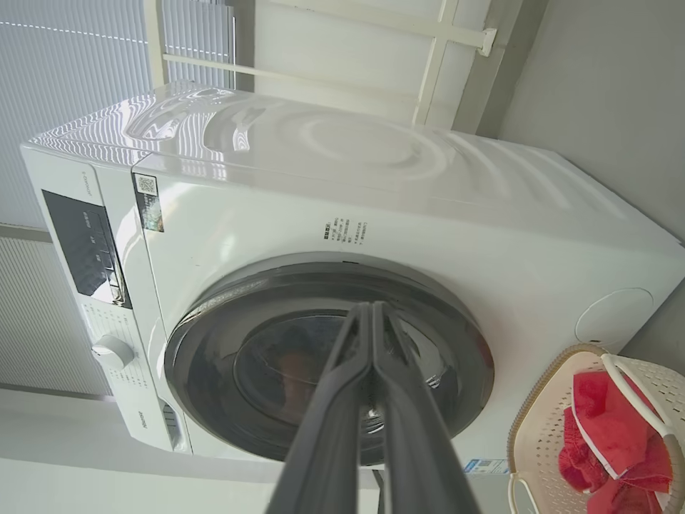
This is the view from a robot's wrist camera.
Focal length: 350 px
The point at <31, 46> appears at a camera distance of 48in.
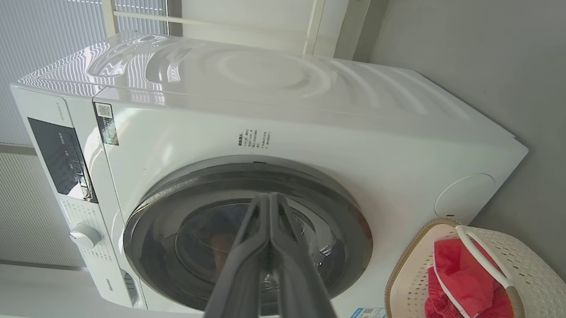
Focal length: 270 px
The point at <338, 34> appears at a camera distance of 51in.
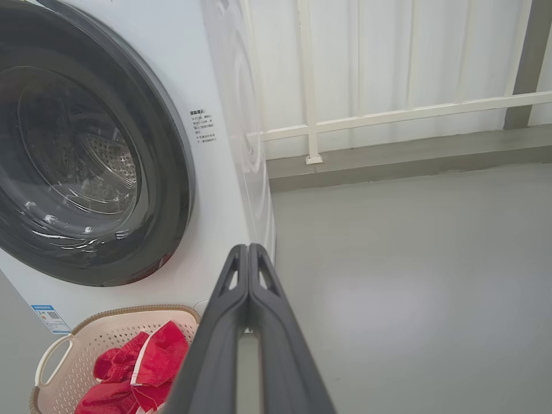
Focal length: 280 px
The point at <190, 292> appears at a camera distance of 22in.
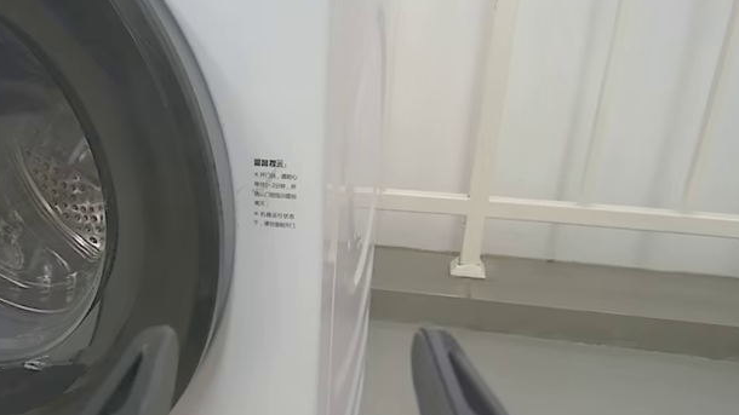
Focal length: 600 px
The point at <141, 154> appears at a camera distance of 14in.
